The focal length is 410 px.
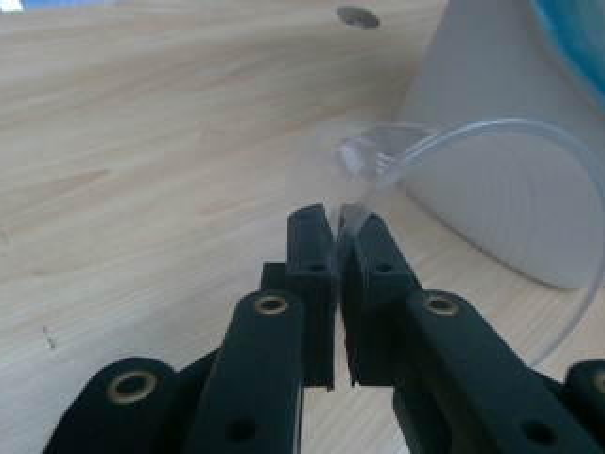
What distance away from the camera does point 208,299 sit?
20.9 cm

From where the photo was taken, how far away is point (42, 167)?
0.233 meters

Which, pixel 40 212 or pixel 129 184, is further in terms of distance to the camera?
pixel 129 184

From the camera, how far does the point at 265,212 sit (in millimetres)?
251

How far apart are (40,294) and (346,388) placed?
15.3cm

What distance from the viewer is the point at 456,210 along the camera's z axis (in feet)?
0.879

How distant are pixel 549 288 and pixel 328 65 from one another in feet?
0.828

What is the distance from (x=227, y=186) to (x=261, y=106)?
8.8 centimetres

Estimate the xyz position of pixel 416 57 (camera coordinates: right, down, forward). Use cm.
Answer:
(11.6, -17.2, 41.8)

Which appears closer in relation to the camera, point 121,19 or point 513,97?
point 513,97

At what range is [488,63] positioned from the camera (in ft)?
0.699

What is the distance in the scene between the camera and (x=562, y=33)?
174mm

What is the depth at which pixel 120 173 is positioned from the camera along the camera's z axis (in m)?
0.244

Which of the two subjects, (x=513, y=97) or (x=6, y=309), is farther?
(x=513, y=97)

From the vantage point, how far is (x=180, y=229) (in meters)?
0.230

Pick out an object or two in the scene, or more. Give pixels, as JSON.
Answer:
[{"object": "clear cup", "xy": [469, 203]}]

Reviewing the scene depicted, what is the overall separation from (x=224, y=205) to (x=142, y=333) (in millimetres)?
90

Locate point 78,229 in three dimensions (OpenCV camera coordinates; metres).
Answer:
(-0.120, 0.002, 0.215)
